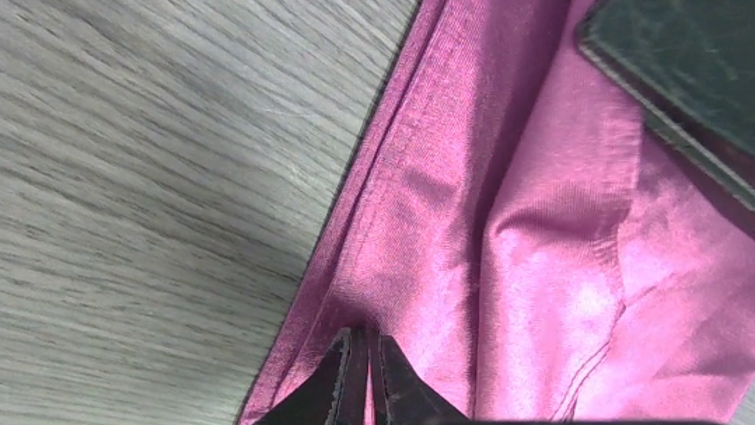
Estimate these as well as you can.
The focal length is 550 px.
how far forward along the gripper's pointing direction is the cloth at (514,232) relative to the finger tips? 2.6 cm
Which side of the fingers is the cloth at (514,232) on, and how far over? right: 4.2 cm
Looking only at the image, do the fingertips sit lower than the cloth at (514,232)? yes
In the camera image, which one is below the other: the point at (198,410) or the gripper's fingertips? the point at (198,410)
